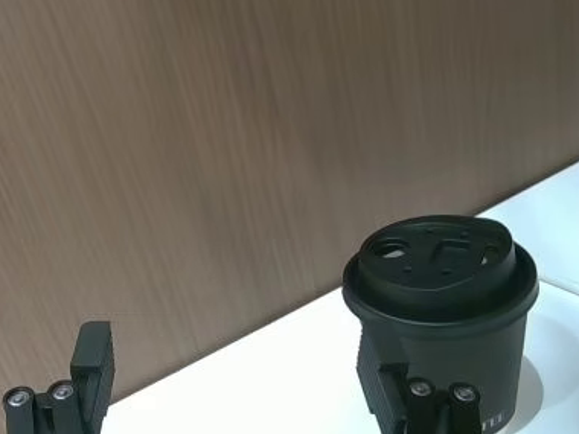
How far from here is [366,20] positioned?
42.5cm

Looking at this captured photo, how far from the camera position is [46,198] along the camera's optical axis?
34.3 centimetres

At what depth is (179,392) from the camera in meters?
0.41

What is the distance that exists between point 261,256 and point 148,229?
0.299ft

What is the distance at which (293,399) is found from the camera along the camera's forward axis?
1.259 feet

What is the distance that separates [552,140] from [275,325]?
30.7 cm

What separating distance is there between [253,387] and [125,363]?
89 mm

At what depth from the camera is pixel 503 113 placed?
1.717 ft

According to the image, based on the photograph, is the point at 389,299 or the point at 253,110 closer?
the point at 389,299

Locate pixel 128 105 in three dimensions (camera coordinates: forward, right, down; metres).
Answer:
(0.354, -0.097, -0.067)

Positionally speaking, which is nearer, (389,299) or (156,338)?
(389,299)

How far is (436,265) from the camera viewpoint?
0.949 feet

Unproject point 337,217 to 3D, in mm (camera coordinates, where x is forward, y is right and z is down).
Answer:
(464, 35, 0)

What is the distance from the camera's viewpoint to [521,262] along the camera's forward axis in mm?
294

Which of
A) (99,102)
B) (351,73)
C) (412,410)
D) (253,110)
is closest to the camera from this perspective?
(412,410)

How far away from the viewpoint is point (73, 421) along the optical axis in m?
0.15

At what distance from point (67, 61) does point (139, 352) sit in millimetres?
200

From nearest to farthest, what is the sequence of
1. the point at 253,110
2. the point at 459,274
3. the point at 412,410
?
the point at 412,410, the point at 459,274, the point at 253,110

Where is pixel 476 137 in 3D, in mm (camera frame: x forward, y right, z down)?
(515, 152, -65)

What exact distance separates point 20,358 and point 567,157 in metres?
0.50

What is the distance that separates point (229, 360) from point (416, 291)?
0.20 m

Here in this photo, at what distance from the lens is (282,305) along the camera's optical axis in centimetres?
46.1

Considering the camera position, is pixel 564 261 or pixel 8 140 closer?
pixel 8 140
